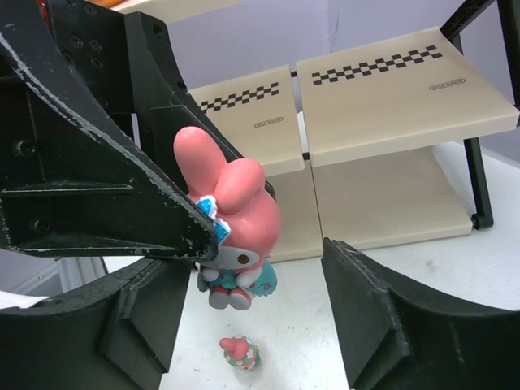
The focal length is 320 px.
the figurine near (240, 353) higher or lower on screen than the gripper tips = Lower.
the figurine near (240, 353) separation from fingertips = 12.6 inches.
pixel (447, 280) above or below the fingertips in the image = Below.
